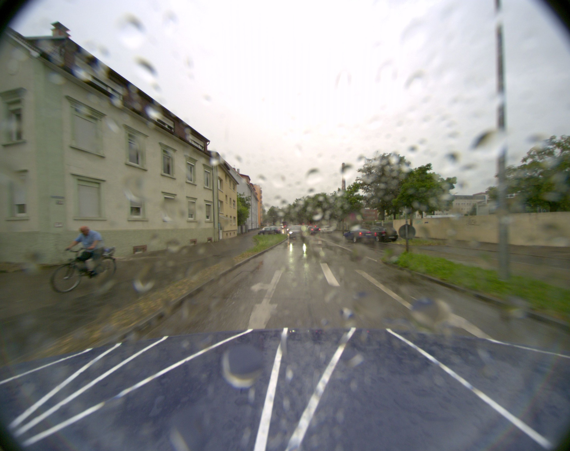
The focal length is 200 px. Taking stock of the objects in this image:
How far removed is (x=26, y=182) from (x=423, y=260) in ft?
55.1

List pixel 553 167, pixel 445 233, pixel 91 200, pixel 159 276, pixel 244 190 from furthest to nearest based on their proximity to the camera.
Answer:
pixel 244 190
pixel 445 233
pixel 553 167
pixel 91 200
pixel 159 276

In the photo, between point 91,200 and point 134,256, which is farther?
point 134,256

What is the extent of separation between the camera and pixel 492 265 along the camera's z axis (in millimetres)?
13211

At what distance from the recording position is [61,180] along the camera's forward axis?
9.02m

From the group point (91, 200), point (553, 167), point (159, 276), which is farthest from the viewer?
point (553, 167)

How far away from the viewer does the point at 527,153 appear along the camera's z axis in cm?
1409

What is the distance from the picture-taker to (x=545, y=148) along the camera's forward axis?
1339 cm

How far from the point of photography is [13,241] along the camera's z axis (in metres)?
8.99

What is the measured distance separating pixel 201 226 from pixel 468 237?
22048 millimetres

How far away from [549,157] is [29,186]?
93.7 feet

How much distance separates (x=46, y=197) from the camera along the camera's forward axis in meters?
8.59

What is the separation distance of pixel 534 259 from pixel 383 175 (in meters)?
24.1

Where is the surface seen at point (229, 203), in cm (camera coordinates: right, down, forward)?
(-781, -332, 2749)

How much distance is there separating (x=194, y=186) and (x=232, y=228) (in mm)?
12066

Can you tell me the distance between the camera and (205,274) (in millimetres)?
6966

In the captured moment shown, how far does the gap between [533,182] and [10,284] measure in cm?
2568

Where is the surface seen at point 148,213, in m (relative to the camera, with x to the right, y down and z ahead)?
(-9.25, -0.93, 13.48)

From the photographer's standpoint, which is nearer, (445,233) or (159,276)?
(159,276)

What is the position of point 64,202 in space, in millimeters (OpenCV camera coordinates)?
(-10103, -1151, 9142)

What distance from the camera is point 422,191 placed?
1483 cm

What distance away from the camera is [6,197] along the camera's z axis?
915 cm
